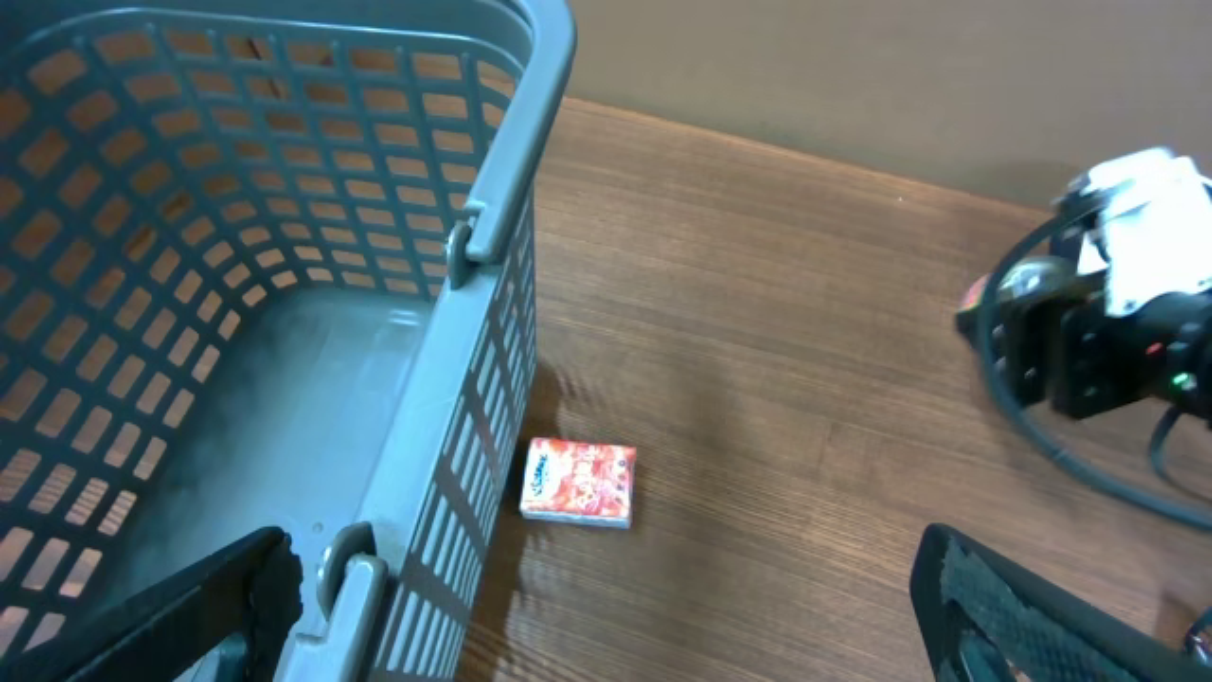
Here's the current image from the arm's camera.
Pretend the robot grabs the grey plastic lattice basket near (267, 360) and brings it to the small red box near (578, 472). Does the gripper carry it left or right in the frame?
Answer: Right
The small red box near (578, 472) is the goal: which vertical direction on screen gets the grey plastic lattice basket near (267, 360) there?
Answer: Down
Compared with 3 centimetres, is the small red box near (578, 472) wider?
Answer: Yes
